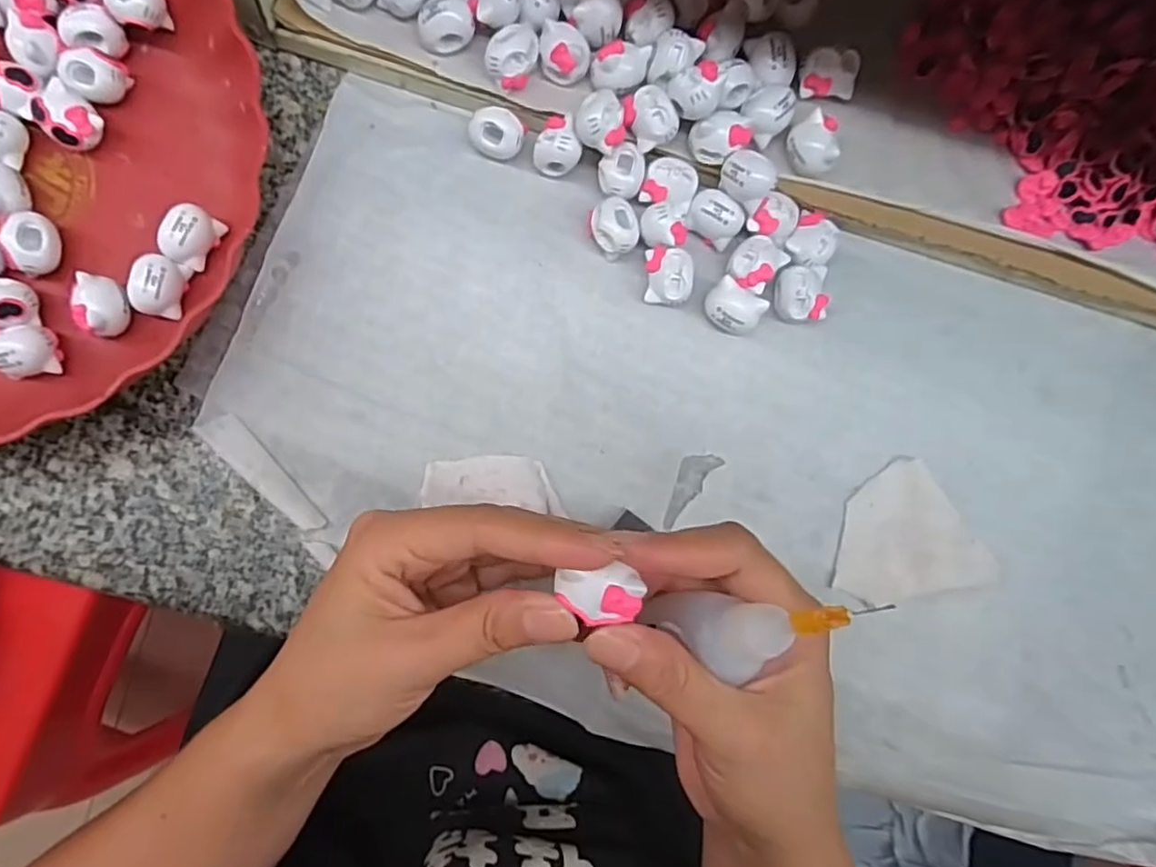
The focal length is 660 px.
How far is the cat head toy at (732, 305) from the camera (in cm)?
30.9
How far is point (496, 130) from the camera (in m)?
0.30
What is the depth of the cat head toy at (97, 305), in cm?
28.8
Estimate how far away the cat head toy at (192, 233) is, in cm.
29.2
